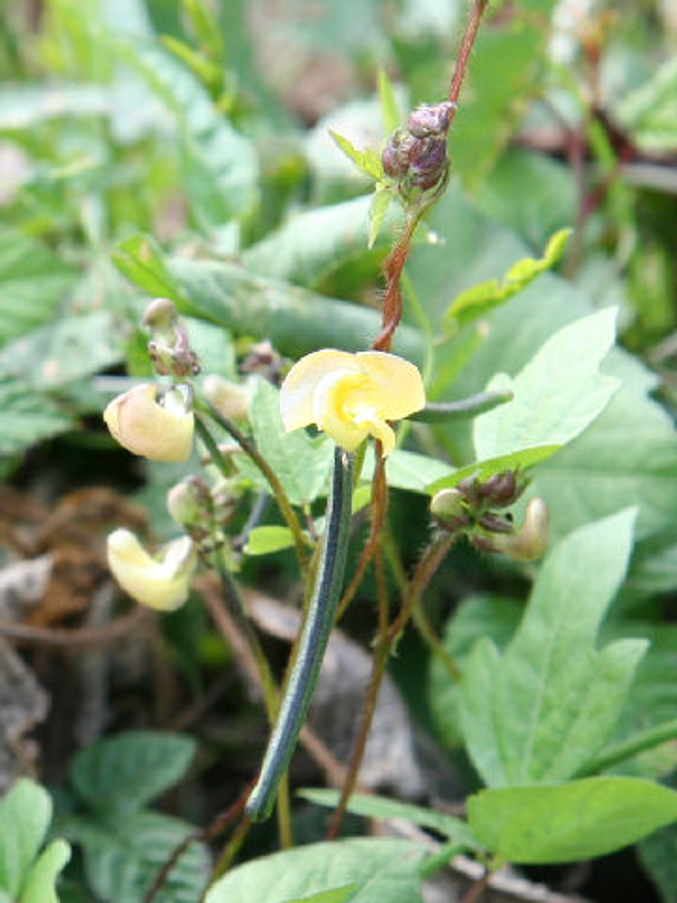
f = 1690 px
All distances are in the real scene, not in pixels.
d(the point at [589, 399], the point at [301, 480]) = 0.039 meters
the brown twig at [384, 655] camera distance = 0.230 meters
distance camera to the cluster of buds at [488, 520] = 0.213 meters
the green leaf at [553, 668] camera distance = 0.245 meters
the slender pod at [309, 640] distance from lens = 0.205 meters
